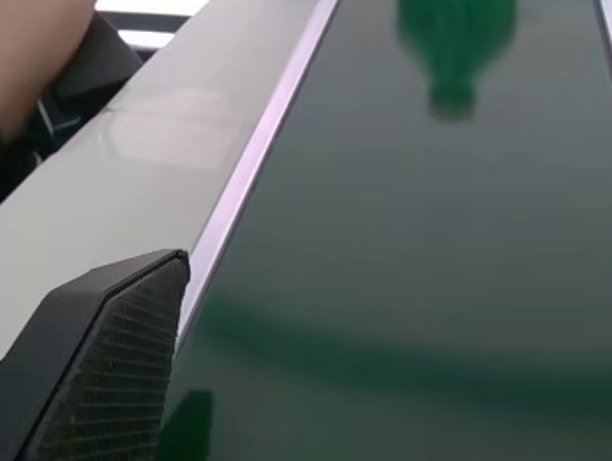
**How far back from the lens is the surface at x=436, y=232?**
Maybe 12.3 cm.

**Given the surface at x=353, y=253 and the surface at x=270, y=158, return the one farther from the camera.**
The surface at x=270, y=158.

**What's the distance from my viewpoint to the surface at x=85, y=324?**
The depth is 7.2 cm.

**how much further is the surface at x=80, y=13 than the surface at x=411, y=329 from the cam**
Around 32.1 cm, I think.

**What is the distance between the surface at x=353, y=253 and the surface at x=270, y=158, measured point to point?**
Looks like 3.3 cm.

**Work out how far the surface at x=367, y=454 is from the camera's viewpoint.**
About 9.7 cm from the camera.

